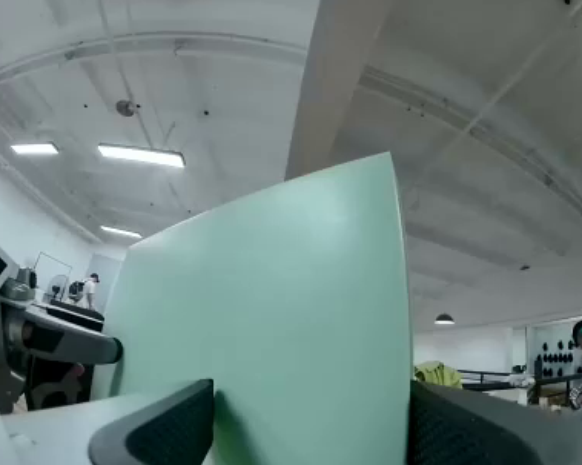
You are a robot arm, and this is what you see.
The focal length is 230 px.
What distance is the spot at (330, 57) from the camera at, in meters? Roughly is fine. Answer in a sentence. Relative to the camera, the spot at (330, 57) sits at a depth of 0.8 m.
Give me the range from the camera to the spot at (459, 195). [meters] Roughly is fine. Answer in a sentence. The camera sees the spot at (459, 195) at a depth of 3.0 m.
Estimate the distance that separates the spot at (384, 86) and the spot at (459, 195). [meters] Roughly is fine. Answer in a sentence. In the real scene, the spot at (384, 86) and the spot at (459, 195) are separated by 2.2 m, point to point.
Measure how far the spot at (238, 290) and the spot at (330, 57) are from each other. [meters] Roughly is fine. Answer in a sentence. The distance separating the spot at (238, 290) and the spot at (330, 57) is roughly 0.9 m.
